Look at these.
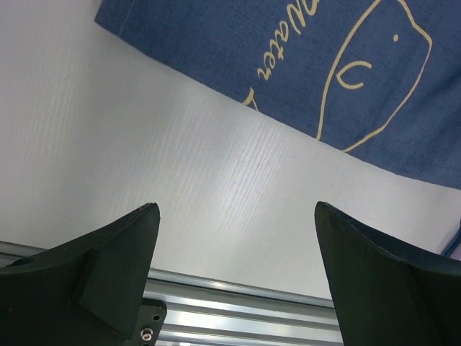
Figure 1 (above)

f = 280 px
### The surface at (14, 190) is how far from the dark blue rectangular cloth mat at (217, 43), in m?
0.218 meters

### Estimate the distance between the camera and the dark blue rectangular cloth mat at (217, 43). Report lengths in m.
0.243 meters

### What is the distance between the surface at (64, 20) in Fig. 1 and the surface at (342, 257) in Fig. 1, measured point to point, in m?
0.251 meters

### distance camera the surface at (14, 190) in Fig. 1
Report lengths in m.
0.242 meters

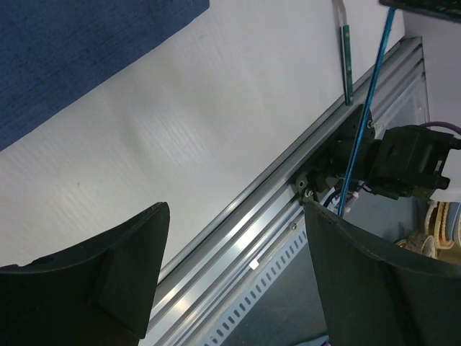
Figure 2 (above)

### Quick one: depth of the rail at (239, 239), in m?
0.359 meters

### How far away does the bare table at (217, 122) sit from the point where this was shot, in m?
0.305 meters

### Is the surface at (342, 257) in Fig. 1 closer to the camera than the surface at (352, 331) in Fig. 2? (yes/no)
No

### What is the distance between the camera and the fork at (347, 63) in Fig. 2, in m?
0.405 meters

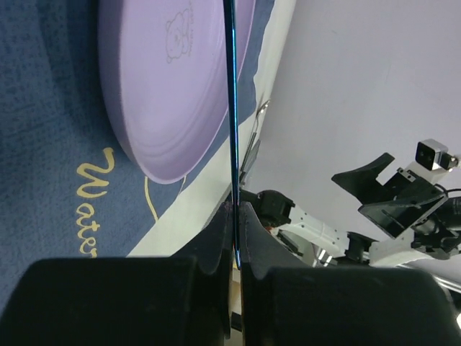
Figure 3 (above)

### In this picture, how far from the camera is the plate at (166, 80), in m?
0.198 meters

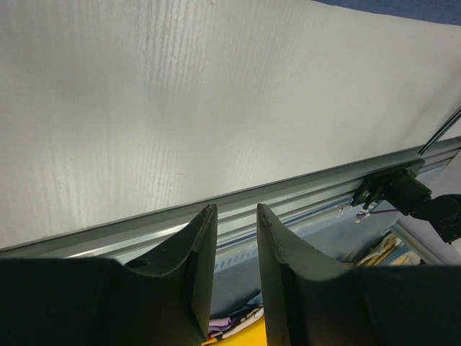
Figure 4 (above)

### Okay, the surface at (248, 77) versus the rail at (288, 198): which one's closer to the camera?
The surface at (248, 77)

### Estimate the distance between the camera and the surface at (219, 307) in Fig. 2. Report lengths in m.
0.361 meters

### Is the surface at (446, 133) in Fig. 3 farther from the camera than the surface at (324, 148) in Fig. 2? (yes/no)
Yes

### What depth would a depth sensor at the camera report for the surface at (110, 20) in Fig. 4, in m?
0.135 meters

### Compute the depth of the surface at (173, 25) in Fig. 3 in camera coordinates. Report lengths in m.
0.182 meters

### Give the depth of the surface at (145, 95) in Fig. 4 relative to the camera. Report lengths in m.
0.171 meters

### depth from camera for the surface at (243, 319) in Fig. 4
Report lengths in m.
0.538 meters

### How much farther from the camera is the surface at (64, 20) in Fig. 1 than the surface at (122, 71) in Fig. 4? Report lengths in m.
0.060 meters

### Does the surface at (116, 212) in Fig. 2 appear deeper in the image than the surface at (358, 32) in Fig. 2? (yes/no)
No

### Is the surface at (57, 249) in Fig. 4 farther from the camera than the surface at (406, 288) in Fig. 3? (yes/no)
Yes

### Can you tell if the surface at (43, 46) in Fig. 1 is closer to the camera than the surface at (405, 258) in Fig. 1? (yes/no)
No

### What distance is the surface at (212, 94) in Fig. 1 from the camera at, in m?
0.258 meters

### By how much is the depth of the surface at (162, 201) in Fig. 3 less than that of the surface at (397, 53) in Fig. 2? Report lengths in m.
0.237 meters

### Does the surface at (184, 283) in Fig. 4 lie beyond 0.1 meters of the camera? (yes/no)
No

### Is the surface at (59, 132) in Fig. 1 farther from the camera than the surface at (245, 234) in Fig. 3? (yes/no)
Yes

